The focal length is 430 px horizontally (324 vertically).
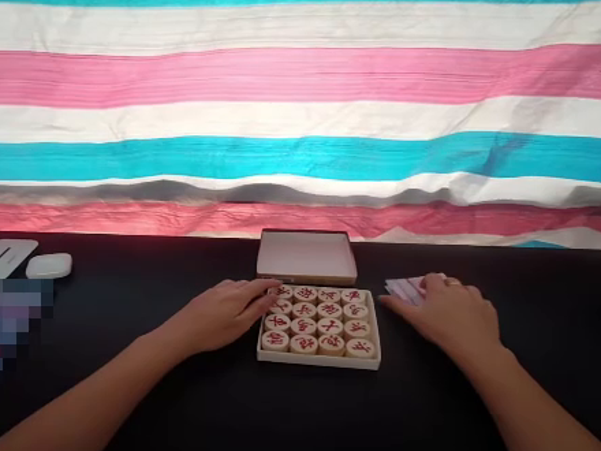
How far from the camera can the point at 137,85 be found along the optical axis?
0.433m

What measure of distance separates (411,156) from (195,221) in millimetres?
319

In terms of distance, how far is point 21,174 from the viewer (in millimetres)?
537

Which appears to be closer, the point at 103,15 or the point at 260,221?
the point at 103,15

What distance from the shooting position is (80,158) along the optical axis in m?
0.517

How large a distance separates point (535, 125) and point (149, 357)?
0.526m

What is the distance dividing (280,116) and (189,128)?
106 millimetres

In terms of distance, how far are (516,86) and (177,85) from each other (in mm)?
381

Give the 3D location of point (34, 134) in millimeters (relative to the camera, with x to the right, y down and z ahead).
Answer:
(-302, -136, 465)

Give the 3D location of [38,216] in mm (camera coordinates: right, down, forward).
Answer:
(-380, -18, 603)

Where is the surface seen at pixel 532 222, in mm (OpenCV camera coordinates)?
(327, -7, 642)

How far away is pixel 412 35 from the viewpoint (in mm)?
436

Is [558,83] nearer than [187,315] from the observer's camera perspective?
No

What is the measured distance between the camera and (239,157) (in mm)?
525

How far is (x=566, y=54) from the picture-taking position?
19.04 inches

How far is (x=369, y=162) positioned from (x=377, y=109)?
9.2cm

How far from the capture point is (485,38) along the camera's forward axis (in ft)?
1.445

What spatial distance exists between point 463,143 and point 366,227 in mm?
192

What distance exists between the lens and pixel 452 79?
0.471 m

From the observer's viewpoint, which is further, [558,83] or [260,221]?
[260,221]

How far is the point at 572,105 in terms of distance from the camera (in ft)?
1.646
